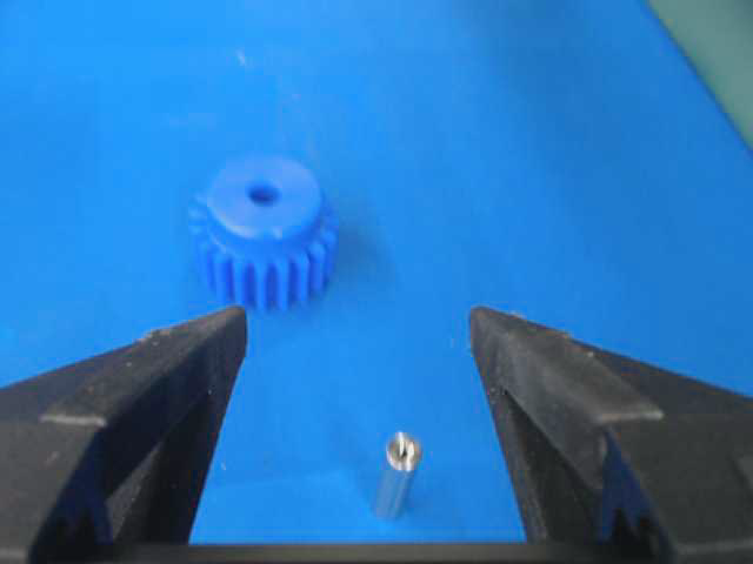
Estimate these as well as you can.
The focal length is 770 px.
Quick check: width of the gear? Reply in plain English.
Probably around 60 millimetres.

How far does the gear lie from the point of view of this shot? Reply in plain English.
Estimated at 305 millimetres.

